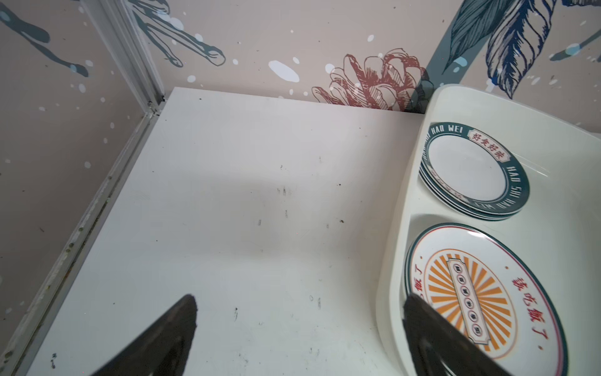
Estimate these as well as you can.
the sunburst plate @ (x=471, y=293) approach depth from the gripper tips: 119 mm
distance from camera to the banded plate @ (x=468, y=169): 367 mm
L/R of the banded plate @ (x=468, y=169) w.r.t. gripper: right
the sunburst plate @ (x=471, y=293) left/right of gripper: right
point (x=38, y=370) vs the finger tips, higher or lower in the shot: lower
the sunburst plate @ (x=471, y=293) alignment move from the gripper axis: right by 223 mm, then down by 151 mm
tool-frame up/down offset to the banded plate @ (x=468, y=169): down by 57 mm
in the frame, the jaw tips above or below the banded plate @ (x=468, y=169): below
